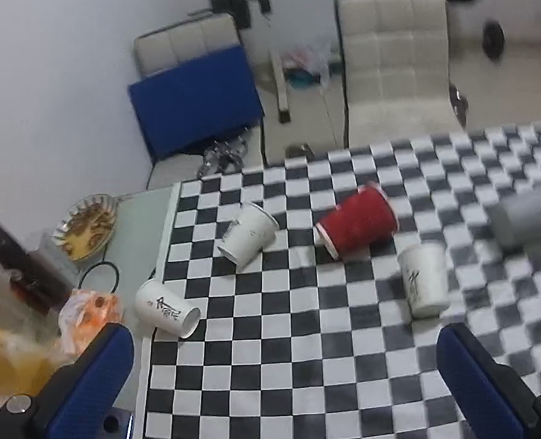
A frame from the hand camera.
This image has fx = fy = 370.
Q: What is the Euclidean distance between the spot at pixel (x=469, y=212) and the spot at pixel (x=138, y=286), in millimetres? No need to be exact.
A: About 621mm.
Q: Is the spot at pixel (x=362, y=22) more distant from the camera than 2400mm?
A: no
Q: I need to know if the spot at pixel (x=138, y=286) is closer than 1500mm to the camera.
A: yes
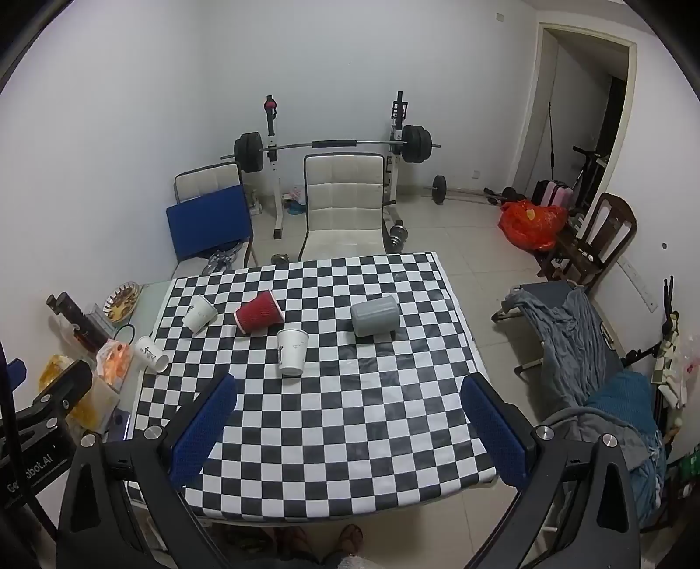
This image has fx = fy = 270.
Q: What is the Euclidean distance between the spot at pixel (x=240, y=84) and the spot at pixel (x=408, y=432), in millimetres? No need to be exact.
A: About 2389mm.
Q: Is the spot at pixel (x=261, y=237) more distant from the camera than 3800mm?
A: no
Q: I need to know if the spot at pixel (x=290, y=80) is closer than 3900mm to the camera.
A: yes
